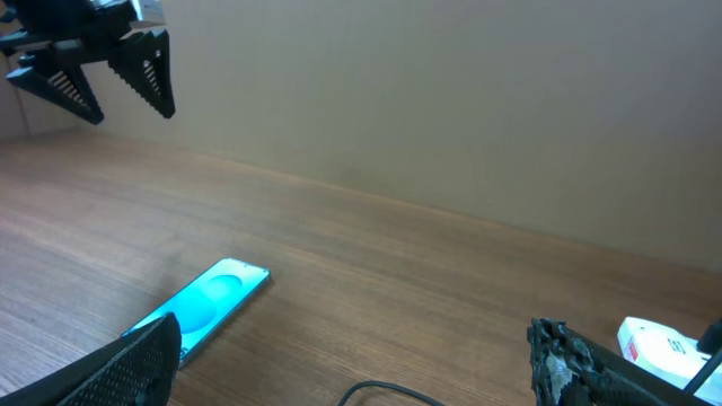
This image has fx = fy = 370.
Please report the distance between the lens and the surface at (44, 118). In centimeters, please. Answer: Looks like 86.7 cm.
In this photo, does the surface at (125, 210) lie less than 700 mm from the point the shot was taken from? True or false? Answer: True.
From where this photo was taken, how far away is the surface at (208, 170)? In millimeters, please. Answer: Somewhere near 719 mm.
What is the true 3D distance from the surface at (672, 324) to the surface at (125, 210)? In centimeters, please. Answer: approx 72.8 cm
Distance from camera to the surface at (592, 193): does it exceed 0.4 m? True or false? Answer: True.
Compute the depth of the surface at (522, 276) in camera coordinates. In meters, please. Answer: 0.471 m.
